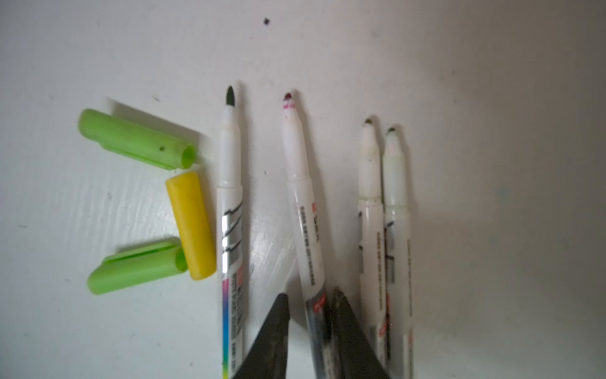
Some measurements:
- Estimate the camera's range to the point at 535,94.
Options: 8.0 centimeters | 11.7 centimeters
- 8.0 centimeters
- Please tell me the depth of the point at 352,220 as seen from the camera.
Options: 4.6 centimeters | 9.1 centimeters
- 9.1 centimeters
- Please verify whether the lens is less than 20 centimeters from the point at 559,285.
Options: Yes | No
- Yes
